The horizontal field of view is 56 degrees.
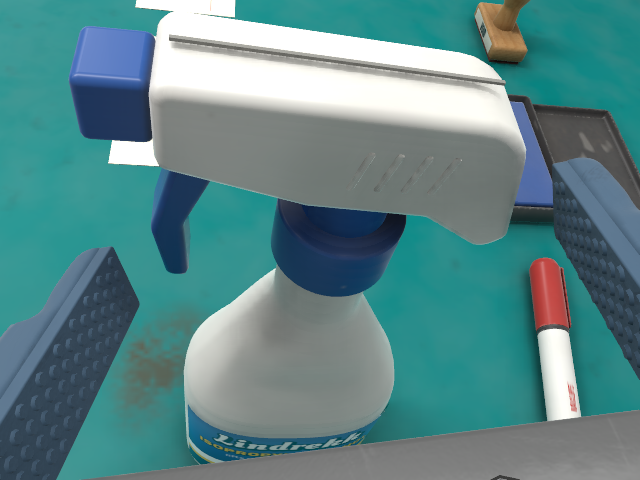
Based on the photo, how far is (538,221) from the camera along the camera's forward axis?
40.3 cm

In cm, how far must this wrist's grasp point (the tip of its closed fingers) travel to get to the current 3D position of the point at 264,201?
22.8

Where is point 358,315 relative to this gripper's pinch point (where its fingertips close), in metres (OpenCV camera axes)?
(0.010, 0.024, 0.033)

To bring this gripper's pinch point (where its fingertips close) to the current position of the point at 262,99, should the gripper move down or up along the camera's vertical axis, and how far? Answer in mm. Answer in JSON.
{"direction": "up", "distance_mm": 25}

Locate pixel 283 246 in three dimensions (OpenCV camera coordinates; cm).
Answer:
(-0.9, 0.2, 15.1)

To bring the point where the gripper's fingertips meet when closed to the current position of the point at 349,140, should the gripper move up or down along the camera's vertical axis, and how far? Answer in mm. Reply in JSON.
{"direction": "up", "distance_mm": 19}

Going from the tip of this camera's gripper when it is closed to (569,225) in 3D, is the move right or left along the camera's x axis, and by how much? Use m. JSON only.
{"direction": "right", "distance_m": 0.053}

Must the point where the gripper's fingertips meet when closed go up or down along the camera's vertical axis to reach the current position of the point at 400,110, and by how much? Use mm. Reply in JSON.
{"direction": "up", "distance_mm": 24}

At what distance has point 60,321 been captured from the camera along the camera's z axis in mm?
131

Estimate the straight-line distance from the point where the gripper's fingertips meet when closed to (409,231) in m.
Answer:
0.23

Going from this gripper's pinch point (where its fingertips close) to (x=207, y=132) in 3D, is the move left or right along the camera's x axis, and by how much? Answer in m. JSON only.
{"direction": "left", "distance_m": 0.023}

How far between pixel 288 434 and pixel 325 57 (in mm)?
151

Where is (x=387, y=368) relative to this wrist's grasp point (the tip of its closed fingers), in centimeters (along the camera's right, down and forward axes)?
(2.2, 4.7, 6.6)

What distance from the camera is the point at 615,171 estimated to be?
17.47 inches

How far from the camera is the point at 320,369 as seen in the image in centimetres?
19.2

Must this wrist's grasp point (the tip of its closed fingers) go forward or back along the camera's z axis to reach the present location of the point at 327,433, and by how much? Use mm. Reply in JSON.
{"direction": "forward", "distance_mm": 70}

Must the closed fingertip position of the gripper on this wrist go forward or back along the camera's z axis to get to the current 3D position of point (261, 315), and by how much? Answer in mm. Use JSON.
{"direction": "forward", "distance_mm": 32}

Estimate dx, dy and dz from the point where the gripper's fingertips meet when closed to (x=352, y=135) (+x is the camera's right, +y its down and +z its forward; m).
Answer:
(0.004, -0.020, -0.040)

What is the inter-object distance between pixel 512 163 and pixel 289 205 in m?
0.05

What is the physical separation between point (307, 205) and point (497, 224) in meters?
0.04
